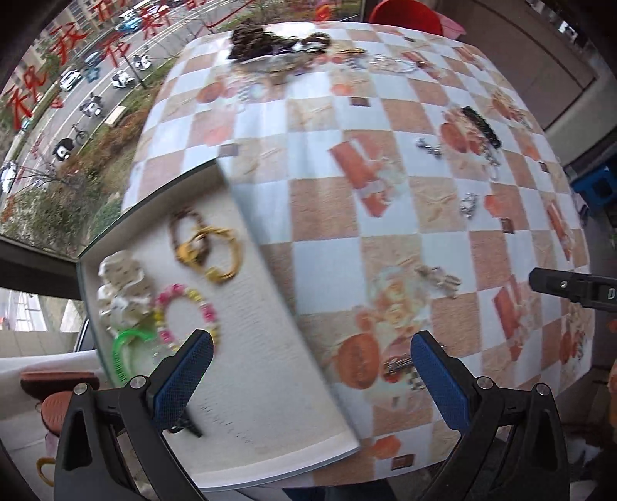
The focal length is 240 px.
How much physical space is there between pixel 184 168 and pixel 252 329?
0.197 meters

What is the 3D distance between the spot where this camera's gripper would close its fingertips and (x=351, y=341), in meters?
0.088

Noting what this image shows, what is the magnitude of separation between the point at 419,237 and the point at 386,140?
121 mm

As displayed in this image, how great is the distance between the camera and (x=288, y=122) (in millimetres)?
247

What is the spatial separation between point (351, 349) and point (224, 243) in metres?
0.152

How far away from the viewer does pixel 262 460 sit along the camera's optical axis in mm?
174

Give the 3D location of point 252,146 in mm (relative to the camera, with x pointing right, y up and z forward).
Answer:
(-66, 133, 240)

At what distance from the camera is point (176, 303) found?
20.1 cm

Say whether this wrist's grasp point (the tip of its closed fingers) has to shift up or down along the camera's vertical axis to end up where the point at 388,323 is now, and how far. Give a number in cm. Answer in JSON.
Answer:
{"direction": "down", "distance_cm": 2.0}

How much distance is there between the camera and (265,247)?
0.716 feet

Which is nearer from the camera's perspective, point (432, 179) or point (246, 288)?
point (246, 288)

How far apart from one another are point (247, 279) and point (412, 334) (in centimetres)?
16.1

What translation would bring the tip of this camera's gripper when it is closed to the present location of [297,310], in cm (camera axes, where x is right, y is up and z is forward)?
(-1.2, -0.7, 7.8)

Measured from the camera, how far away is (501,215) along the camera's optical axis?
224 millimetres

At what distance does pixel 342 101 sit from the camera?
0.835ft

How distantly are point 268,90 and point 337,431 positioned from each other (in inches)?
16.25

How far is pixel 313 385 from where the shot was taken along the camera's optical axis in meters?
0.192

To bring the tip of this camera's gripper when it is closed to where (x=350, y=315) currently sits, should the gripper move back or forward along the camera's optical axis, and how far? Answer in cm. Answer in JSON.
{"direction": "forward", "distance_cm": 7.6}

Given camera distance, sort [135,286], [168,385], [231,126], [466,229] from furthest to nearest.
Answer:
[231,126] > [466,229] > [135,286] > [168,385]

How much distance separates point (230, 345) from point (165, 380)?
0.140m

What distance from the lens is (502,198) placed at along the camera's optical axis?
0.750ft

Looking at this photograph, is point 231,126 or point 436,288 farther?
point 231,126

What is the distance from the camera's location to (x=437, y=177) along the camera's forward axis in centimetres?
23.3

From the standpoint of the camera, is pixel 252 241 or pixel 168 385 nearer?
pixel 168 385

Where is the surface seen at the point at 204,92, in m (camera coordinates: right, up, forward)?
(-0.160, 0.256, 0.260)

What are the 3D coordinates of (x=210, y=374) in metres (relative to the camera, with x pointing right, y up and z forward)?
(-0.094, -0.103, 0.190)

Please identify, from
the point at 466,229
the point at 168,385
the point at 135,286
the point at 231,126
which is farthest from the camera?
the point at 231,126
